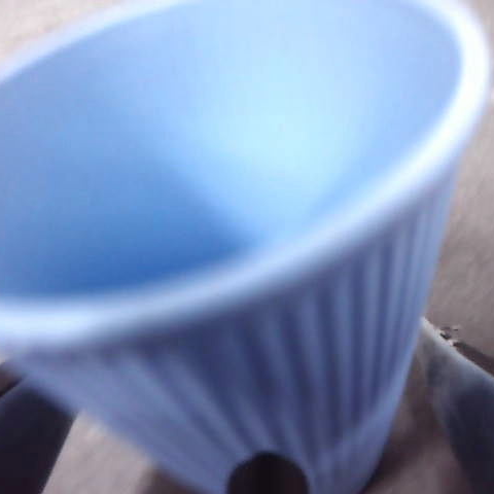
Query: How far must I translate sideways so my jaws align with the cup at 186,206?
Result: For the cup at 186,206: 0.8 inches to the left.
